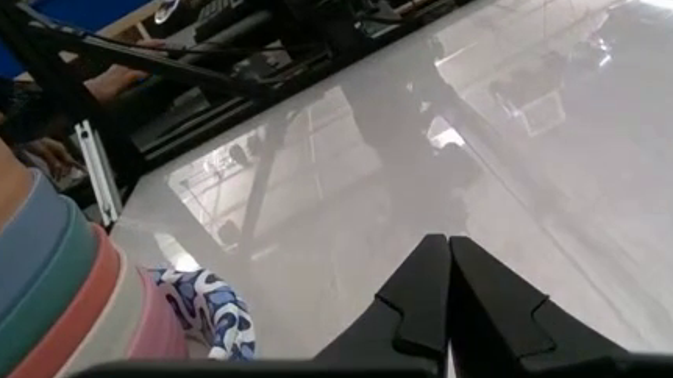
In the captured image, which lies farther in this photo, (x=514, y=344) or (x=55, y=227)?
(x=55, y=227)

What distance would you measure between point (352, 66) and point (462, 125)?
0.323 metres

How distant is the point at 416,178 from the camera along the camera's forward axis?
388mm

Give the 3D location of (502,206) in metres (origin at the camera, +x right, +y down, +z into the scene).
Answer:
(0.104, 0.011, 0.307)

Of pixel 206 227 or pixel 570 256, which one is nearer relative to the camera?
pixel 570 256

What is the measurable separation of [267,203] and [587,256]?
1.048 feet

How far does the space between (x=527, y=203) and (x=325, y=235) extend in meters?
0.165

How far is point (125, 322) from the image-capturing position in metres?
0.228

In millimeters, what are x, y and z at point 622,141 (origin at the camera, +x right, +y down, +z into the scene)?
(180, -30, 296)

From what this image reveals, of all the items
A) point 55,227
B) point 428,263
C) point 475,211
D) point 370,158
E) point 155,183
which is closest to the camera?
point 428,263

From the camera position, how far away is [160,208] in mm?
639

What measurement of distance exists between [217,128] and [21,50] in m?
0.263

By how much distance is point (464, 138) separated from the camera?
15.64 inches

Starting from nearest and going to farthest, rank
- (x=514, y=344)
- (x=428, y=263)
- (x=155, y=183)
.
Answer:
(x=514, y=344) → (x=428, y=263) → (x=155, y=183)

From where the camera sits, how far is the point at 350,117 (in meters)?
0.560

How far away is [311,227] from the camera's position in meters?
0.422

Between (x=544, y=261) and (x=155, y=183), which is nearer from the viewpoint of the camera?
(x=544, y=261)

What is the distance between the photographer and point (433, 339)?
6.2 cm

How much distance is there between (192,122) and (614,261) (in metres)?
0.722

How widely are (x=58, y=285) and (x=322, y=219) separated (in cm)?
23.4

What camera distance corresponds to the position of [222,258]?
458 millimetres

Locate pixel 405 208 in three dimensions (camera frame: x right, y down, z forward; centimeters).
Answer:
(5.1, 1.4, 36.6)

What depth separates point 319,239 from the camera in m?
0.401
